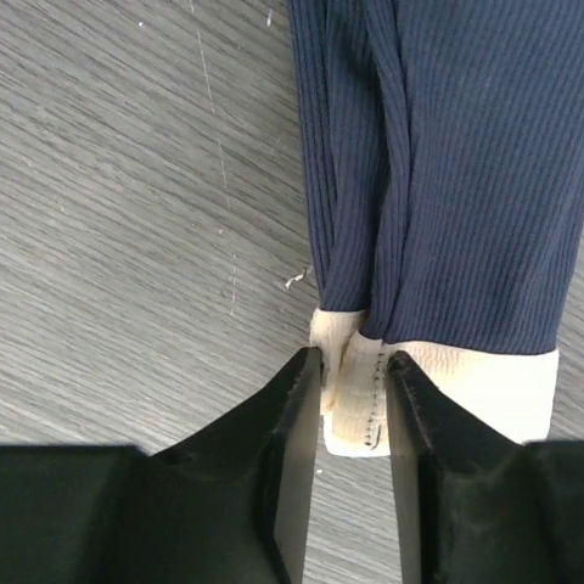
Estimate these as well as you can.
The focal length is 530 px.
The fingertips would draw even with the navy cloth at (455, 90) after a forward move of 3.8 centimetres.
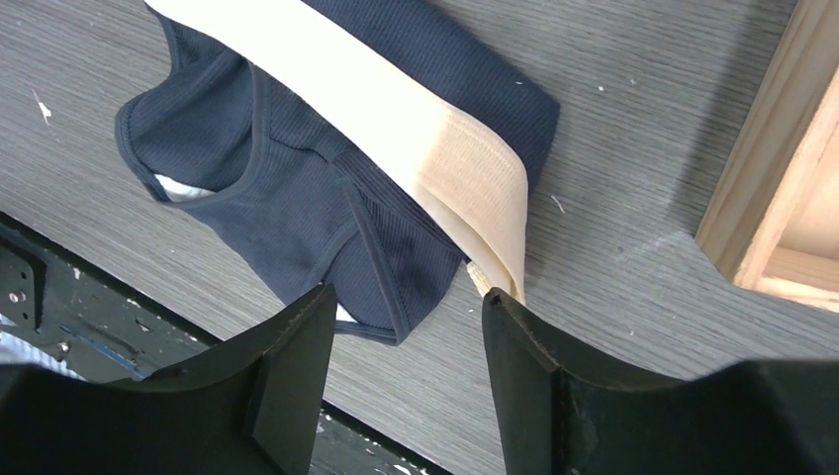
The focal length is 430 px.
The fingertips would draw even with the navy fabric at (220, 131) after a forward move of 11.3 centimetres.
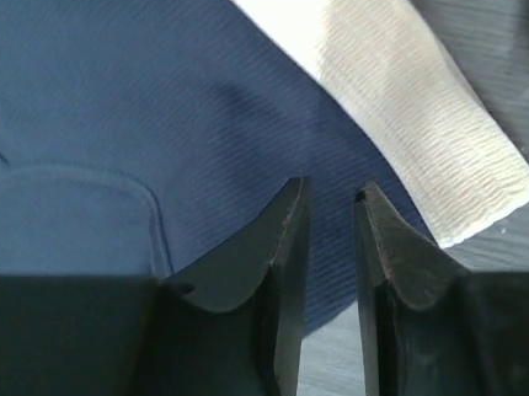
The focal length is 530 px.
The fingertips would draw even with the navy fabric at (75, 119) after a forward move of 3.8 centimetres.
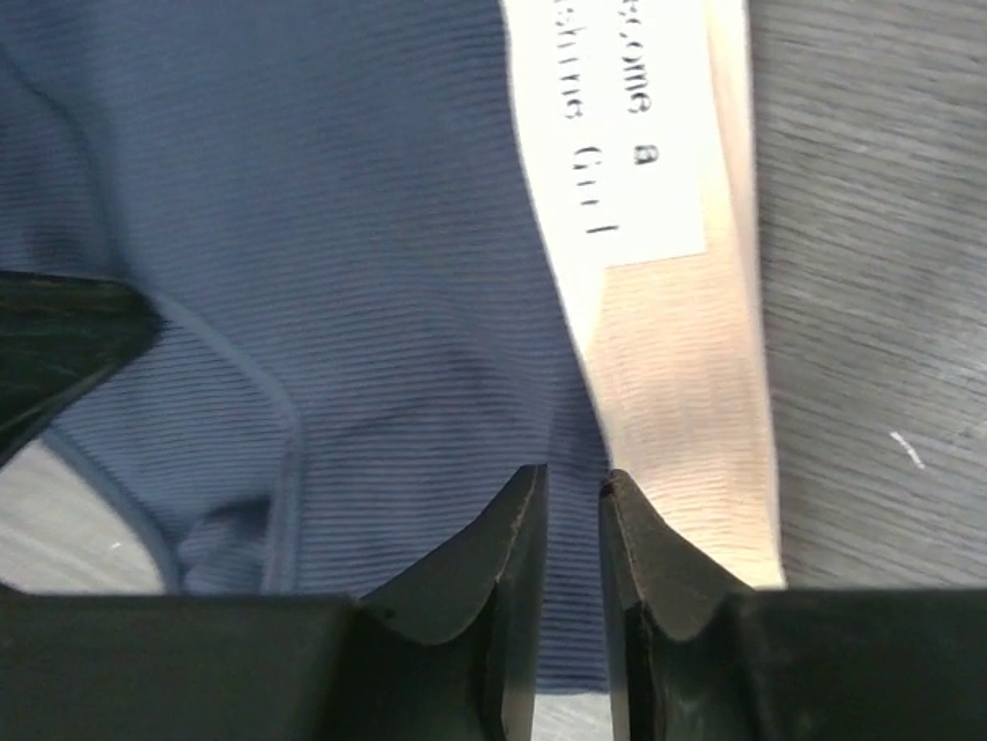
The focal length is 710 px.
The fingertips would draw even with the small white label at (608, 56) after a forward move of 4.4 centimetres.
